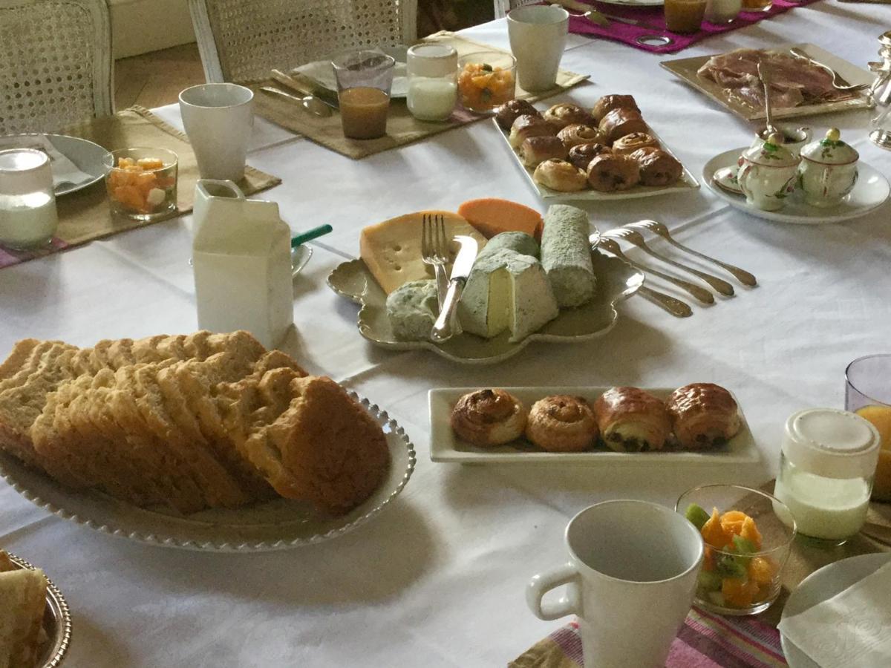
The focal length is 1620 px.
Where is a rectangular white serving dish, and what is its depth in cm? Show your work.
Pixel: (593, 456)
Edges: (431, 427), (756, 450)
Size in the image = √((756 − 431)² + (450 − 427)²) = 326 px
Real size ≈ 28.2 cm
Depth = focal length × real size ÷ size in the image = 1620 × 28.2 ÷ 326 = 140.1 cm
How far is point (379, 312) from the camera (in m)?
1.62
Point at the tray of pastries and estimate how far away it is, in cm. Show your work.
Pixel: (588, 426)
Edges: (431, 423), (748, 428)
Size in the image = √((748 − 431)² + (428 − 423)²) = 317 px
Real size ≈ 27.6 cm
Depth = focal length × real size ÷ size in the image = 1620 × 27.6 ÷ 317 = 141.0 cm
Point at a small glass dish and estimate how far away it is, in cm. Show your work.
Pixel: (740, 548)
Edges: (730, 485), (748, 614)
Size in the image = √((748 − 730)² + (614 − 485)²) = 130 px
Real size ≈ 10.0 cm
Depth = focal length × real size ÷ size in the image = 1620 × 10.0 ÷ 130 = 124.6 cm
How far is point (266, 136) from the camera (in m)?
2.08
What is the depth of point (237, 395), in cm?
130.4
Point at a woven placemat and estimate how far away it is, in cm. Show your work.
Pixel: (396, 116)
Edges: (262, 116), (585, 79)
Size in the image = √((585 − 262)² + (116 − 79)²) = 325 px
Real size ≈ 42.8 cm
Depth = focal length × real size ÷ size in the image = 1620 × 42.8 ÷ 325 = 213.3 cm
